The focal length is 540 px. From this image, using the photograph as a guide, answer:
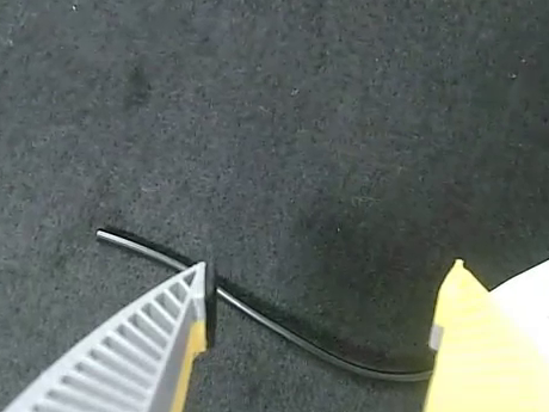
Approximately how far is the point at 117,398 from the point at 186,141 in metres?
0.104

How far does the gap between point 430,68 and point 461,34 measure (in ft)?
0.049

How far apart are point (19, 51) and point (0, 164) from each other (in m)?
0.037

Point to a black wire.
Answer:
[276,329]

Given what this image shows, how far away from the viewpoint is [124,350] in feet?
0.322

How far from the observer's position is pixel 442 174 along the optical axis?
7.16 inches

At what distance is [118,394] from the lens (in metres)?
0.088

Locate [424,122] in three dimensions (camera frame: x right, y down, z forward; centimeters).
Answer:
(4.9, -2.7, 18.1)

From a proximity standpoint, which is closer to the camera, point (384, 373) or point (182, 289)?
point (182, 289)

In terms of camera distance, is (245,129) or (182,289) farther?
(245,129)

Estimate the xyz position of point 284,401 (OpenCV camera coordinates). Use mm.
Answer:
(3, 65, 183)

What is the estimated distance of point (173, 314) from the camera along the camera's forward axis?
0.373 ft

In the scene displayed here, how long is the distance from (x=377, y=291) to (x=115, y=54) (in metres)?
0.116

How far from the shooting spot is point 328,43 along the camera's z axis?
0.584ft

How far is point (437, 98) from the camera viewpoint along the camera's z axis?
181 millimetres

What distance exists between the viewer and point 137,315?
0.108 meters

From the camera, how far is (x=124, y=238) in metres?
0.177
